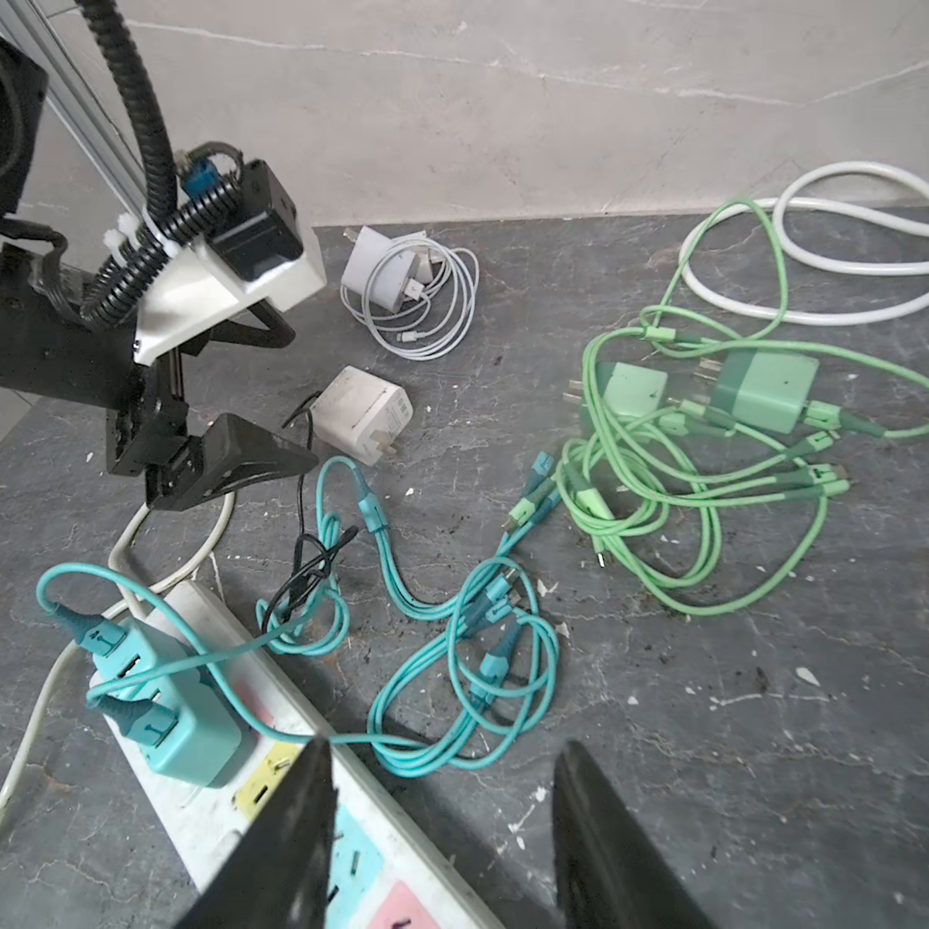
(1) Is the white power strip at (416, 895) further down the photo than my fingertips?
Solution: Yes
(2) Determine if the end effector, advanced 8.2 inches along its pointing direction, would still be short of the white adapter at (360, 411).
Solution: Yes
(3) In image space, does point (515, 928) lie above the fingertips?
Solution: No
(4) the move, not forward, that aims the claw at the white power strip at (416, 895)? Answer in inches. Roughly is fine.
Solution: left 0 and down 6
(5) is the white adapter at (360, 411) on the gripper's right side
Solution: No
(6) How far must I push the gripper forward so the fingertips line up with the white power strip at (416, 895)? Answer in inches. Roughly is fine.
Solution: 2
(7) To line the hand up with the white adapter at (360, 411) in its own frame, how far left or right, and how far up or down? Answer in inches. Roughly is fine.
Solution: left 2 and down 2
